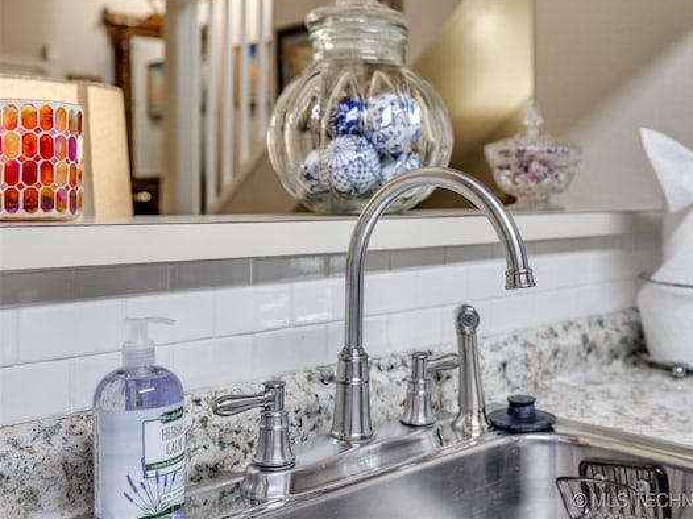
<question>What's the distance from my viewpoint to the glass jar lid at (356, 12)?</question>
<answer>1.81 meters</answer>
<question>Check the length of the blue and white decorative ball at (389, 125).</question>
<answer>0.09 meters</answer>
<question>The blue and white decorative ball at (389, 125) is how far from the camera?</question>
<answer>1.75 meters</answer>
